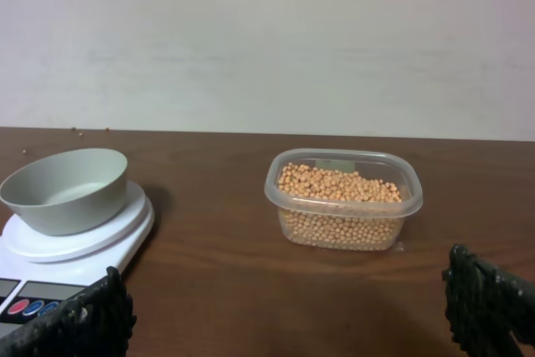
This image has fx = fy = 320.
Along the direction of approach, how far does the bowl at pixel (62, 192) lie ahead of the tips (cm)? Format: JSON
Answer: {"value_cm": 26.4}
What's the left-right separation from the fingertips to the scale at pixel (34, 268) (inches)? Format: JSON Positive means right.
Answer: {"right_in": -9.2}
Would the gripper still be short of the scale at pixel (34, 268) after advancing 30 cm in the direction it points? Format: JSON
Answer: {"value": false}
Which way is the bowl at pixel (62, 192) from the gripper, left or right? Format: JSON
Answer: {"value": "left"}
